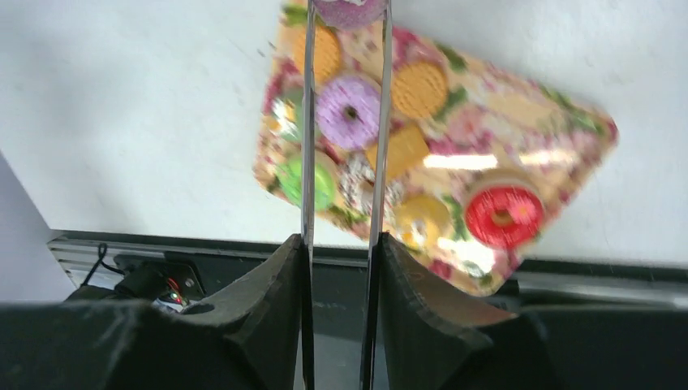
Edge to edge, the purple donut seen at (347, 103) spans 5.9 centimetres.
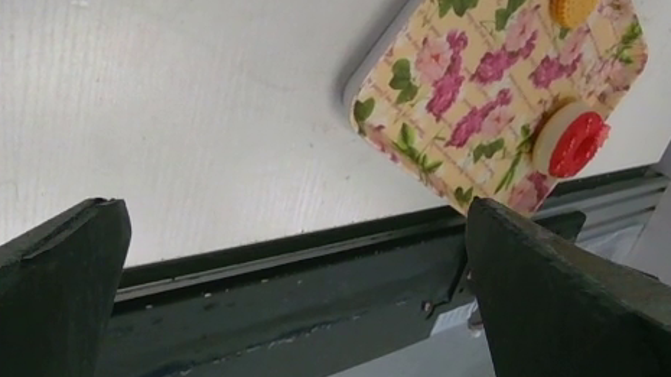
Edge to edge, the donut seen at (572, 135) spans 6.5 centimetres.
